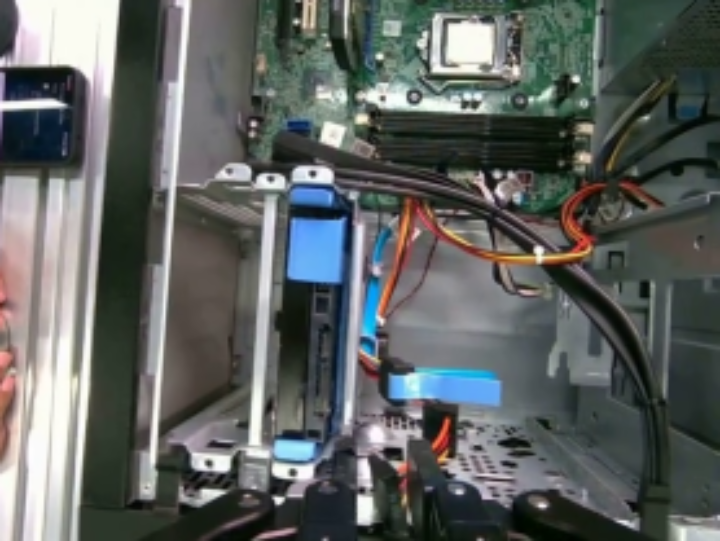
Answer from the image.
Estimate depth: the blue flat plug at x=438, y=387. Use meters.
Roughly 0.146 m.

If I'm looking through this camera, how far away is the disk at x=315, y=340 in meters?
Roughly 0.195 m.

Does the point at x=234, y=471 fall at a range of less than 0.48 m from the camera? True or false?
True.

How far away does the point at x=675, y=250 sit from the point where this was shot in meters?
Roughly 0.217 m.

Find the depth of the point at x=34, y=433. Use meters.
Roughly 0.362 m.

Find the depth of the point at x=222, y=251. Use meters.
Roughly 0.313 m.

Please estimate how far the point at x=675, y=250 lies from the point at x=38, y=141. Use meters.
Roughly 0.437 m.

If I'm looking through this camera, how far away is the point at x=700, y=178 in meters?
Roughly 0.326 m.

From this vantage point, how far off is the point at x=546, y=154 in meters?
Roughly 0.319 m.

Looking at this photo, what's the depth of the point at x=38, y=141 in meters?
Roughly 0.358 m.

